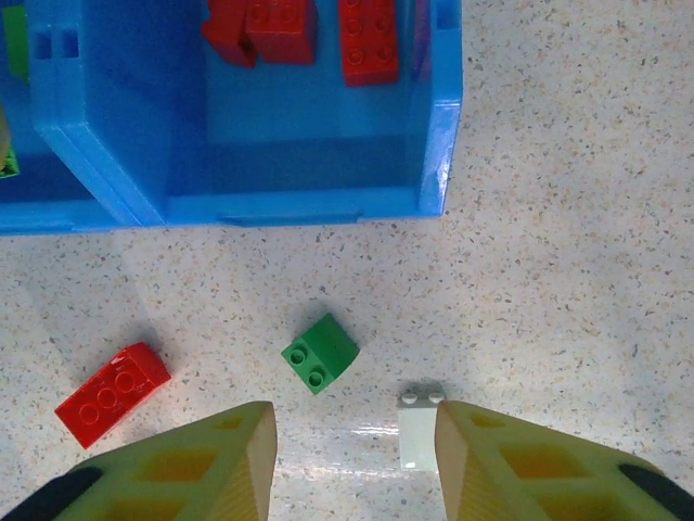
camera to the small green brick located at (321, 352) distance pls 24.2 centimetres.
what depth is the surface at (232, 53) at 24.6 centimetres.
What depth does the camera see the white brick located at (419, 413) at? 24.8 centimetres.
